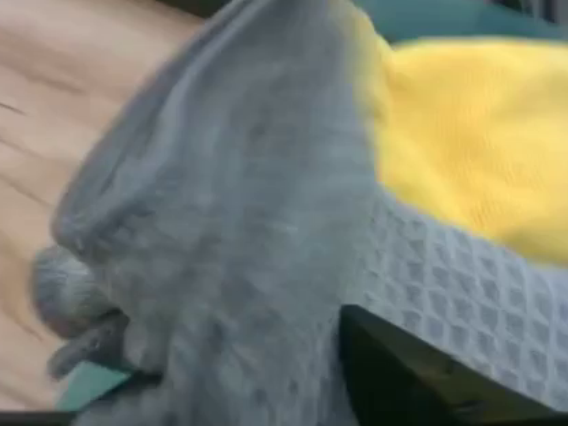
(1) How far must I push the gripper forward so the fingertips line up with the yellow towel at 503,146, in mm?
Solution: Still 75mm.
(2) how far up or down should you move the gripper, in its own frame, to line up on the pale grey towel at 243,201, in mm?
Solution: It's 26mm up in the gripper's frame.
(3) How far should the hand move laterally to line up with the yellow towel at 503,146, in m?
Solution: It comes to 0.088m to the right.
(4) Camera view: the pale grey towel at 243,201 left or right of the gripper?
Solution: For the pale grey towel at 243,201, it's left.
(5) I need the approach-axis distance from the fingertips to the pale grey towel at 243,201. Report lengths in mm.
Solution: Something like 12mm.
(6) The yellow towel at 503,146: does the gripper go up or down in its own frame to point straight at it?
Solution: It's up.
